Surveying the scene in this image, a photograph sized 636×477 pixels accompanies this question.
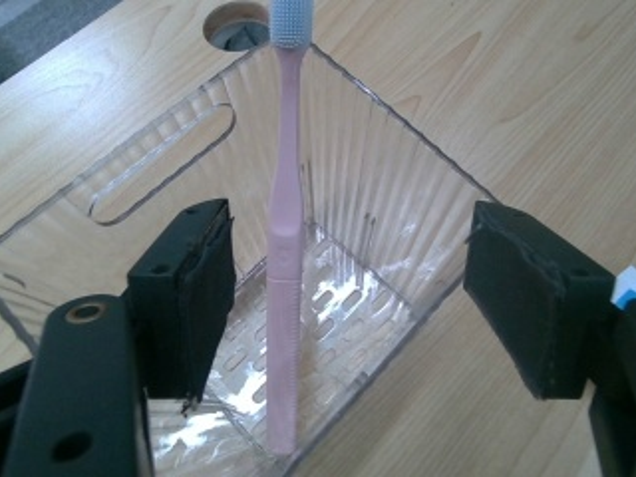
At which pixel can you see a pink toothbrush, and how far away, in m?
[285,259], 0.148 m

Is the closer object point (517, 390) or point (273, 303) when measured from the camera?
point (273, 303)

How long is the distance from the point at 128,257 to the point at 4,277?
1.55 inches

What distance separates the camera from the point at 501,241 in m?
0.09

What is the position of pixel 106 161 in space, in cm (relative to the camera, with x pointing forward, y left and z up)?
(11.7, 5.7, 2.1)

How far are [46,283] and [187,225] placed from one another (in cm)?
6.1

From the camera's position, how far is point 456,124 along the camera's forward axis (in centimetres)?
25.7

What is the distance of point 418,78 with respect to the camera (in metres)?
0.27

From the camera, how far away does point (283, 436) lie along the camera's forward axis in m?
0.17

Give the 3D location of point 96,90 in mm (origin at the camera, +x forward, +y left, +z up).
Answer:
(278, 142, 95)

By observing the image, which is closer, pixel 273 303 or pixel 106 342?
pixel 106 342

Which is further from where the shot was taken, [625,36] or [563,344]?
[625,36]

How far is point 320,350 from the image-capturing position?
20.6 cm

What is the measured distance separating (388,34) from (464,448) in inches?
9.87

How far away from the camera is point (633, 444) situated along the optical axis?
2.53 inches

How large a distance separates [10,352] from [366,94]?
21.0cm

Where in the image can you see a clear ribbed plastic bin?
(416, 140)

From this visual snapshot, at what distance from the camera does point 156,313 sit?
0.257ft

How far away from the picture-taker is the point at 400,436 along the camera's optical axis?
0.19 metres
